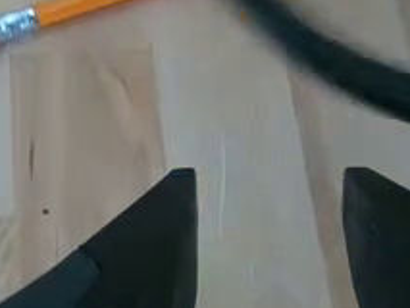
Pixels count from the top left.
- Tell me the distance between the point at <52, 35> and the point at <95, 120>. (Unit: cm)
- 3.0 cm
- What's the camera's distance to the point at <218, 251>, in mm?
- 185 mm
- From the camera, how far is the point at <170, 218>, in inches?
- 3.4 in
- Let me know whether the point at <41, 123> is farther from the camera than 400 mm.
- no
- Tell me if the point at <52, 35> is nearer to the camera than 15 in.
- yes
